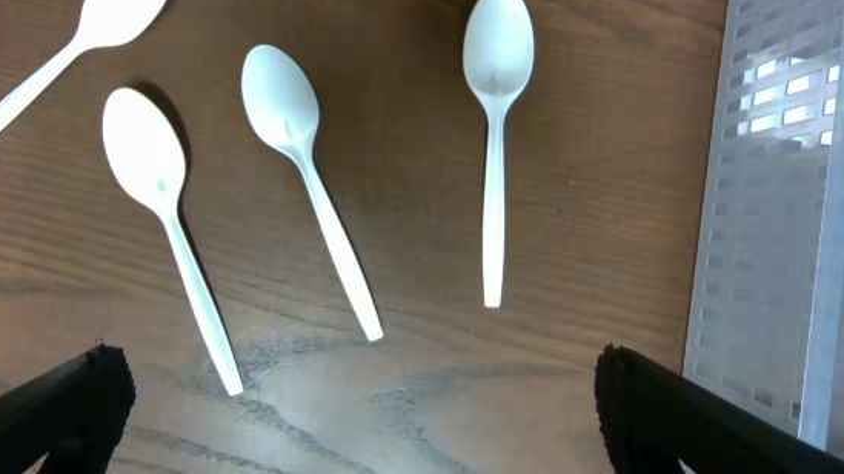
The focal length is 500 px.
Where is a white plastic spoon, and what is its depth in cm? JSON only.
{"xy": [498, 43], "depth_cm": 26.1}
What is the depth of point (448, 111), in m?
0.271
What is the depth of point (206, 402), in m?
0.263
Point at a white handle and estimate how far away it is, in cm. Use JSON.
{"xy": [197, 291], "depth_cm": 26.4}
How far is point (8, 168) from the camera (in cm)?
26.7
